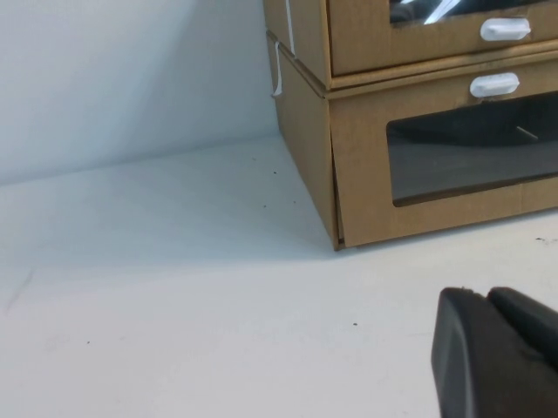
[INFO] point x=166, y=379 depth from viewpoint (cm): 34.7
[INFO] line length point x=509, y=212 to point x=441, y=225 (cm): 6.1
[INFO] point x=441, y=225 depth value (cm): 45.2
